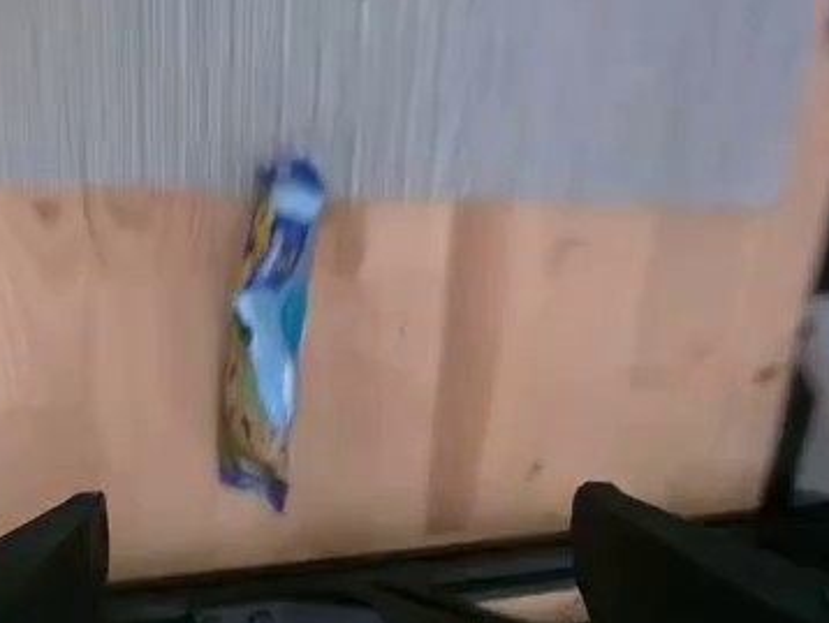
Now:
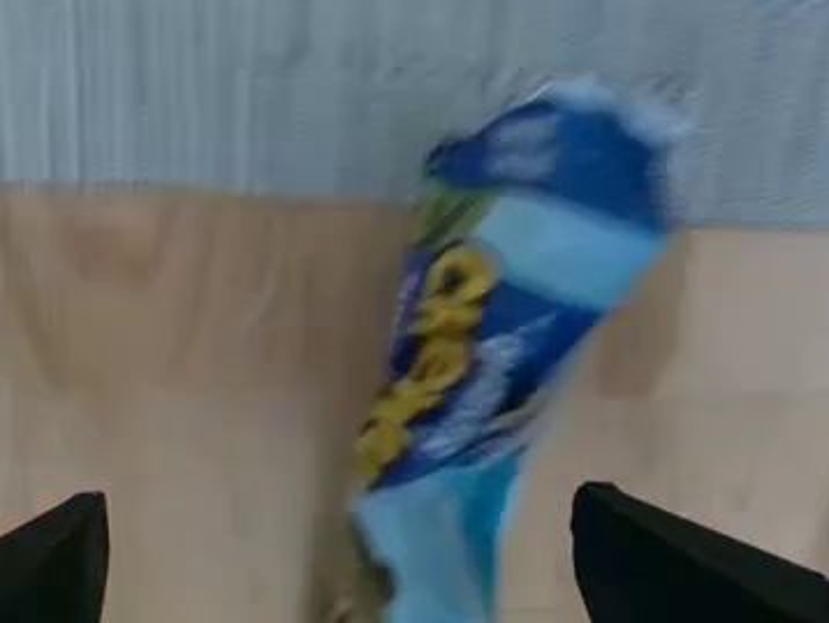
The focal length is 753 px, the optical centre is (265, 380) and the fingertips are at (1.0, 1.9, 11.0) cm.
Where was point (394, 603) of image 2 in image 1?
[252, 343]
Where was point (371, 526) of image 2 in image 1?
[242, 310]
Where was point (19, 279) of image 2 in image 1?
[92, 228]
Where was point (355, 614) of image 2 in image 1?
[238, 358]
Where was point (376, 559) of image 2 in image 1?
[244, 324]
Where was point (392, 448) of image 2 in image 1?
[247, 275]
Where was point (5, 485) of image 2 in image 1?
[78, 325]
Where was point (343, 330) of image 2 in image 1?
[225, 245]
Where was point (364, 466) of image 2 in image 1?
[237, 285]
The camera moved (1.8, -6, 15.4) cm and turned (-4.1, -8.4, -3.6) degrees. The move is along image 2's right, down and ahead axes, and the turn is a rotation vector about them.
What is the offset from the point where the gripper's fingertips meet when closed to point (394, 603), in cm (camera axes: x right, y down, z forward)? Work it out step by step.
In image 1: (252, 343)
Lens distortion: small
With the camera's turn undone = (252, 343) rotated by (4.1, 8.4, 3.6) degrees = (367, 291)
Parallax in y = 291 − 603 = -312 px
Pixels from centre = 291 − 380 = -89 px
Depth = (focal length × move down − pixels from centre × move ahead) ÷ parallax = (753 × (-6) − (-89) × 15.4) ÷ (-312) = (-4518 − (-1370.6)) ÷ (-312) = -3147.4 ÷ (-312) = 10.1 cm
Right of the camera = (x − centre x) × depth ÷ focal length = (394 − 265) × 10.1 ÷ 753 = 1.7 cm
Down from the camera = (y − centre y) × depth ÷ focal length = (603 − 380) × 10.1 ÷ 753 = 3.0 cm
From the fingertips = (right, down, depth) − fingertips = (1.7, 3.0, 10.1) − (1.0, 1.9, 11.0) = (0.7, 1.1, -0.9) cm
Is that point where the fingertips would close? yes
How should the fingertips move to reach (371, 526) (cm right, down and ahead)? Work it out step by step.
In image 1: (242, 310)
Lens distortion: small
With the camera's turn undone = (242, 310) rotated by (4.1, 8.4, 3.6) degrees = (359, 257)
Parallax in y = 257 − 526 = -269 px
Pixels from centre = 257 − 380 = -123 px
Depth = (focal length × move down − pixels from centre × move ahead) ÷ parallax = (753 × (-6) − (-123) × 15.4) ÷ (-269) = (-4518 − (-1894.2)) ÷ (-269) = -2623.8 ÷ (-269) = 9.8 cm
Right of the camera = (x − centre x) × depth ÷ focal length = (371 − 265) × 9.8 ÷ 753 = 1.4 cm
Down from the camera = (y − centre y) × depth ÷ focal length = (526 − 380) × 9.8 ÷ 753 = 1.9 cm
From the fingertips = (right, down, depth) − fingertips = (1.4, 1.9, 9.8) − (1.0, 1.9, 11.0) = (0.4, 0.0, -1.2) cm
Is that point where the fingertips would close? yes
